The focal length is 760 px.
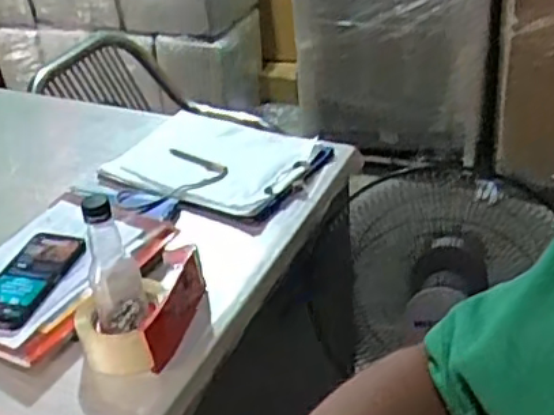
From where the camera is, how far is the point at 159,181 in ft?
3.784

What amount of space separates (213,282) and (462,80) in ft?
4.988

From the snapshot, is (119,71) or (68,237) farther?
(119,71)

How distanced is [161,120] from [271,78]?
63.19 inches

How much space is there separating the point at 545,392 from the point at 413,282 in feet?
2.751

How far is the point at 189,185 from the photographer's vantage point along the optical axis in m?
1.140

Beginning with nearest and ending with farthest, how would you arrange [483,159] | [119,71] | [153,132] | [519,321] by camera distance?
[519,321]
[153,132]
[119,71]
[483,159]

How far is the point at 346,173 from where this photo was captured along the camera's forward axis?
1187 mm

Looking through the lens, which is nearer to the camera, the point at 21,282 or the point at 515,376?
the point at 515,376

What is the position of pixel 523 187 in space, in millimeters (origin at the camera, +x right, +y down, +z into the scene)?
(693, -58, 2127)

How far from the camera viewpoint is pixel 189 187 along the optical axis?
44.78 inches

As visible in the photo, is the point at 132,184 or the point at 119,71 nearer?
the point at 132,184

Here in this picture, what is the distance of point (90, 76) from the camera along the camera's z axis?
1.916 m

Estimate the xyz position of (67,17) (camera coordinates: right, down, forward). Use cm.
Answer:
(-77.5, -70.5, 279.8)

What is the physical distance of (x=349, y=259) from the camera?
1145 millimetres

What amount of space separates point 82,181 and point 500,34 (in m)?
1.455

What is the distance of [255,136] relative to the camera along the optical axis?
4.067 feet

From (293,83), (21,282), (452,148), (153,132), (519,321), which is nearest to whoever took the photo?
(519,321)

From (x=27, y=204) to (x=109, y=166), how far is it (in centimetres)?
14.4

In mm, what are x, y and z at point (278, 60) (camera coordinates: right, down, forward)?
(5, -559, 2871)

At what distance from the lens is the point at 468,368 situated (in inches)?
15.26

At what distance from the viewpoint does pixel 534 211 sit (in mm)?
2118

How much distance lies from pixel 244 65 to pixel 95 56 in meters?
0.971
